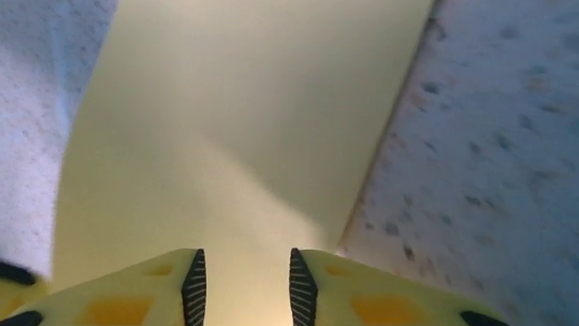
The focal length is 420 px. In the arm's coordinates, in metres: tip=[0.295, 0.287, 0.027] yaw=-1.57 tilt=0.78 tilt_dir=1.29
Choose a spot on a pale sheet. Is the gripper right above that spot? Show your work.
Pale sheet: at (276, 0)
Spot straight below the gripper: (300, 235)
Error right in the picture ≈ -0.008 m
Error up in the picture ≈ 0.058 m
Picture right, in the arm's axes = (cos(yaw), sin(yaw)) = (cos(-1.57), sin(-1.57)) = (0.001, -1.000)
Picture up, in the arm's axes = (-sin(yaw), cos(yaw)) = (1.000, 0.001)
Move = error right · picture right + error up · picture up = -0.008 · (0.001, -1.000) + 0.058 · (1.000, 0.001) = (0.058, 0.008) m
Goal = tip + move = (0.295, 0.287) + (0.058, 0.008) = (0.353, 0.295) m
Distance to move = √(0.058² + 0.008²) = 0.059 m
Lined up (within 0.02 m)? 0.059 ≥ 0.02, so no
